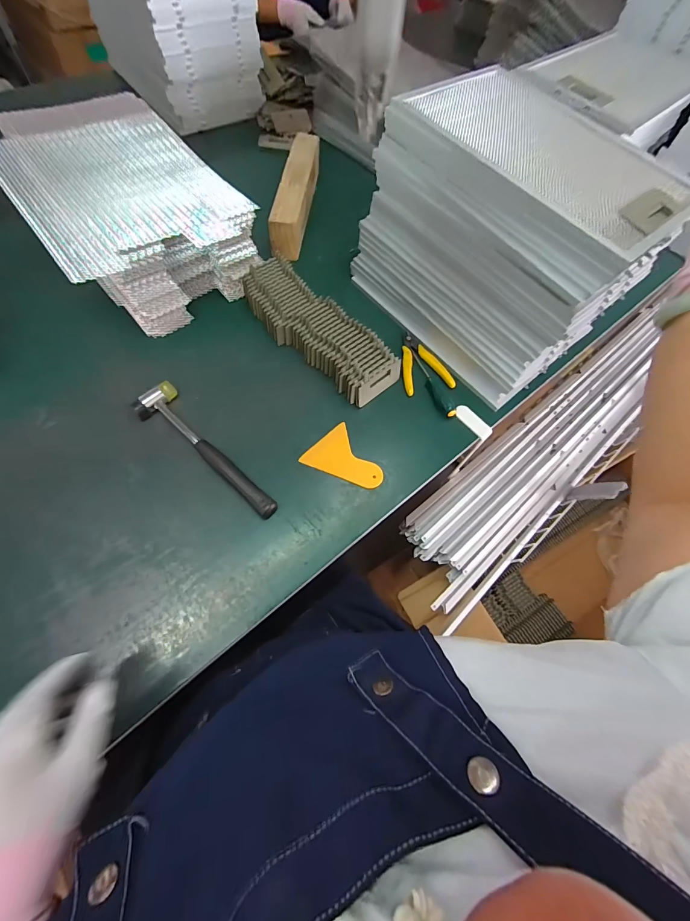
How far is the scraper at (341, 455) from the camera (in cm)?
48.2
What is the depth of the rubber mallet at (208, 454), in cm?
45.7
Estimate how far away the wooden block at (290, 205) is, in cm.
65.3
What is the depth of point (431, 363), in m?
0.555
